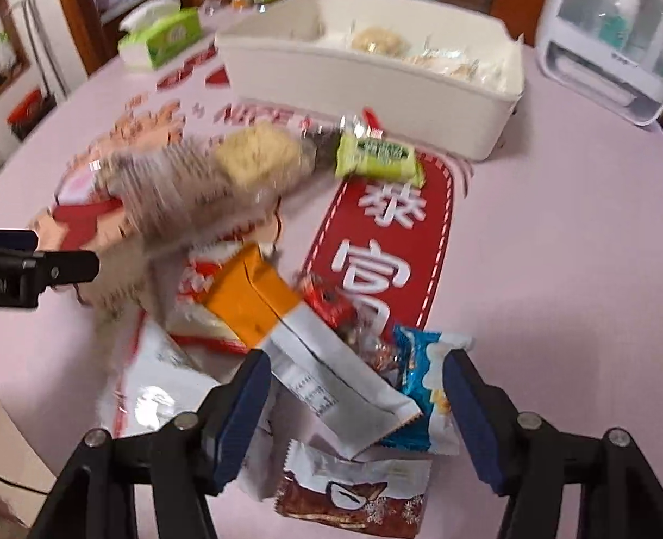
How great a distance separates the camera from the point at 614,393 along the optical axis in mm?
174

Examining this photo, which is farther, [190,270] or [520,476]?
[190,270]

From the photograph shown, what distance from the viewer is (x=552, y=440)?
6.1 cm

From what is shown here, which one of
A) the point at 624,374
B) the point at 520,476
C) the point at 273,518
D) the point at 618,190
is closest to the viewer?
the point at 520,476

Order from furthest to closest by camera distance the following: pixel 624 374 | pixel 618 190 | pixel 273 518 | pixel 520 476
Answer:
pixel 618 190 → pixel 624 374 → pixel 273 518 → pixel 520 476

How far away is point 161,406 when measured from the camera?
13.0 centimetres

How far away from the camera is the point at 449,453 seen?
0.531ft

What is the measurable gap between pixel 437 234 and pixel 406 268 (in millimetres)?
40

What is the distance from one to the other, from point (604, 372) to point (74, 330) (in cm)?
43.0

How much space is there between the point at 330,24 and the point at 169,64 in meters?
0.276

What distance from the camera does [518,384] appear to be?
18.8 cm

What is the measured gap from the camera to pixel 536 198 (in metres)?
0.266

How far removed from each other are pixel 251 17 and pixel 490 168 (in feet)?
1.074

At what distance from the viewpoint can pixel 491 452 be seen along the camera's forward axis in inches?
2.65

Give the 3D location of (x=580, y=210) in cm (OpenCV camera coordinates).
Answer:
(24.5, -5.9, 25.9)

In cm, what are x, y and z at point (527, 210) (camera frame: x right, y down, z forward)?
(17.6, -5.4, 25.9)

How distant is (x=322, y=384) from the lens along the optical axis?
0.160m

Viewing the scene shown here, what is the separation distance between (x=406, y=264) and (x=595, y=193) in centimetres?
24.7

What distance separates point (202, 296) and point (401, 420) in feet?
0.467

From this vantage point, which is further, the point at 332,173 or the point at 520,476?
the point at 332,173

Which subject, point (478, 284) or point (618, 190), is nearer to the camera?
point (478, 284)

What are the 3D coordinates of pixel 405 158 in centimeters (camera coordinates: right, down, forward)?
(6.1, -9.4, 26.5)

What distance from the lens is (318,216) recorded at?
10.20 inches
